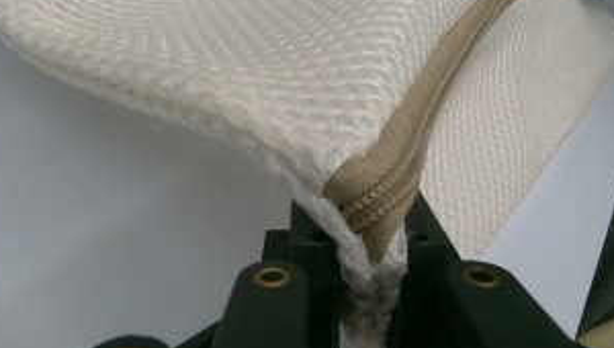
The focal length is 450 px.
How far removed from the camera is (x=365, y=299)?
0.263 ft

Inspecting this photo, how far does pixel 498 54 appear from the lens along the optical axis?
177mm

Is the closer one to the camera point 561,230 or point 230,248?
point 230,248

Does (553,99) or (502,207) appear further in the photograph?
(553,99)

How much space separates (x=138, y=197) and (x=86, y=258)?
0.069ft

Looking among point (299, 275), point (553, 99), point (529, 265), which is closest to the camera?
point (299, 275)

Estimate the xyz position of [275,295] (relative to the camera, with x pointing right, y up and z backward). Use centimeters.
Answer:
(-0.5, -1.8, -6.4)

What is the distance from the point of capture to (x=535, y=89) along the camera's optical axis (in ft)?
0.60

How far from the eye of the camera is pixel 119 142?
124 mm

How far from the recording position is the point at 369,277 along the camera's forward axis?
0.255 ft

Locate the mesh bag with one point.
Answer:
(209, 37)

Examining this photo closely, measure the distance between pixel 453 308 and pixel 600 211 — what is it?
0.511ft

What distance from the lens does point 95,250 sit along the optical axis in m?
0.11

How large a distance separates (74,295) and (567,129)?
201mm

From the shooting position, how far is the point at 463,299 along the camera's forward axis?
0.203 ft

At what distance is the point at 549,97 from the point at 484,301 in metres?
0.16

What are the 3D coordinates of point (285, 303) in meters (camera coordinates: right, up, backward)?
(-0.003, -0.018, -0.063)

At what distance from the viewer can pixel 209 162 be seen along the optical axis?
12.4 cm
